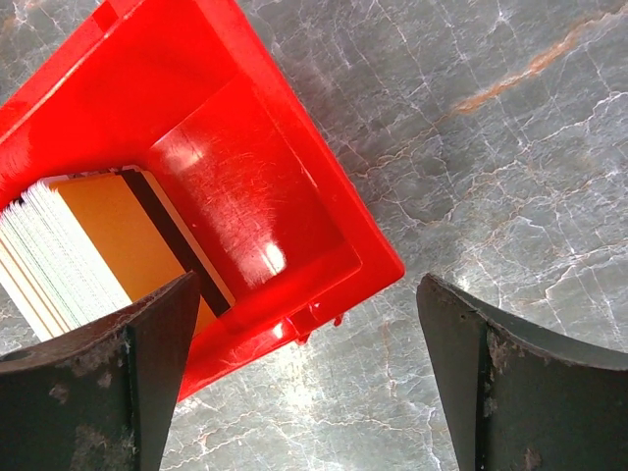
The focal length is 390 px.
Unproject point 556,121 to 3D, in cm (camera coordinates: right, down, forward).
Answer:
(10.7, -5.1, 16.6)

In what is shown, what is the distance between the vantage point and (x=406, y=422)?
20.5cm

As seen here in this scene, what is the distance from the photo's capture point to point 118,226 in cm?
17.4

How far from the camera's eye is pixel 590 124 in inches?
6.46

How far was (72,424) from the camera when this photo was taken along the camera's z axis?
0.071 metres

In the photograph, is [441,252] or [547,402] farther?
[441,252]

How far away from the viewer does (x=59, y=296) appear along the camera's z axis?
0.167 m

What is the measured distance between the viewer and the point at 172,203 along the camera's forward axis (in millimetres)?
209

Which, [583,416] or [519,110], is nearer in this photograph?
[583,416]

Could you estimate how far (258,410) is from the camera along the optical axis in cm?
22.3

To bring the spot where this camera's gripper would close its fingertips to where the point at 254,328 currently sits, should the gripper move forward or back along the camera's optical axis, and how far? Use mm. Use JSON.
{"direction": "back", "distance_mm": 23}

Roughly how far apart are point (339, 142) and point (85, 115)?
0.353ft

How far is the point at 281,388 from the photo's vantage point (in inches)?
8.54

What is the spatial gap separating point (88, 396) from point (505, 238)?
17.3 cm

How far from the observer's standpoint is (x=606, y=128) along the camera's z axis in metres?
0.163

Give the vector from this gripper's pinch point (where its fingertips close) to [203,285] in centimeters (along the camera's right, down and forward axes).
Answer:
(-5.4, 0.7, 4.9)

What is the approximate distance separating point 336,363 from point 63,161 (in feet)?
0.531

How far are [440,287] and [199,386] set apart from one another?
89 millimetres

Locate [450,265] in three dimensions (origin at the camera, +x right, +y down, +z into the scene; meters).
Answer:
(0.067, 0.014, 0.186)

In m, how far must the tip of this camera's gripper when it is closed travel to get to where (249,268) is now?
0.066

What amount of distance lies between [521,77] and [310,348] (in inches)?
6.52

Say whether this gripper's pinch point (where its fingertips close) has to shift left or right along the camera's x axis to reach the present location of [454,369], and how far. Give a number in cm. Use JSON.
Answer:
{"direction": "right", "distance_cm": 4.4}

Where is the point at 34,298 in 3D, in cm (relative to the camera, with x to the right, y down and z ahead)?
(-12.4, 2.8, 17.0)

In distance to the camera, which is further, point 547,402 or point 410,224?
point 410,224

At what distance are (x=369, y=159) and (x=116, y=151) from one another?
0.398 feet

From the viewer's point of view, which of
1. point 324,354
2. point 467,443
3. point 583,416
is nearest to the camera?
point 583,416

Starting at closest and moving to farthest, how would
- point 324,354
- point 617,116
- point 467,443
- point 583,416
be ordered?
point 583,416, point 467,443, point 617,116, point 324,354
